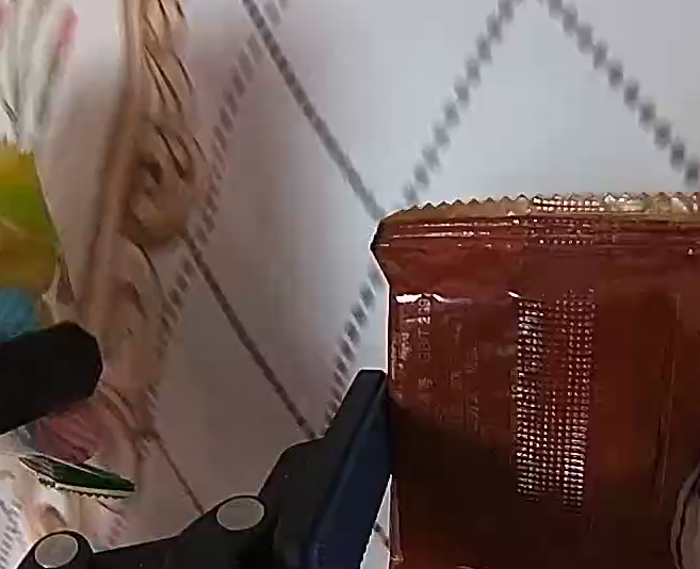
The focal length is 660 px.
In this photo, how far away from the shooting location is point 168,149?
15.5 centimetres

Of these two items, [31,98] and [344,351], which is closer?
[344,351]

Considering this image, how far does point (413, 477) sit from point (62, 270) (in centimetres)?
11.7

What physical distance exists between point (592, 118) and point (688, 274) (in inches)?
1.20

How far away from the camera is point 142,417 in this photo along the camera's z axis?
0.540ft

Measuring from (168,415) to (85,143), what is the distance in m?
0.07

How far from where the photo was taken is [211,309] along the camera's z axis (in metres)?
0.15

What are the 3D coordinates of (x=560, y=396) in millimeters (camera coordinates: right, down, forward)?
(30, 17, 94)

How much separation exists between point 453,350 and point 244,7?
3.45 inches

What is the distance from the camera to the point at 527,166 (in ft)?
0.34

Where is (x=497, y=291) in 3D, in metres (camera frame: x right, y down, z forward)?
(0.022, 0.001, 0.096)

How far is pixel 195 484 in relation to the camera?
159 millimetres

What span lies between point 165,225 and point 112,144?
0.03m

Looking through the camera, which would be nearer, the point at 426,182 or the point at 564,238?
the point at 564,238

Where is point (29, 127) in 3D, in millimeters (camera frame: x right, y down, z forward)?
(-101, -43, 181)

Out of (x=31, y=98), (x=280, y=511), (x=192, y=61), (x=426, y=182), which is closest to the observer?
(x=280, y=511)

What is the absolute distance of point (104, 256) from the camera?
6.58 inches

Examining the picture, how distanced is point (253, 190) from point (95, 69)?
0.07 m

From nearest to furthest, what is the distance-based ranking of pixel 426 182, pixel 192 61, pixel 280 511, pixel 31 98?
pixel 280 511, pixel 426 182, pixel 192 61, pixel 31 98

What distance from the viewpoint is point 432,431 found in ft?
0.34

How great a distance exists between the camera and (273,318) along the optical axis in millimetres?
141

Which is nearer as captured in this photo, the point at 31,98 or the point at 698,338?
the point at 698,338

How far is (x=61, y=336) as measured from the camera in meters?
0.13
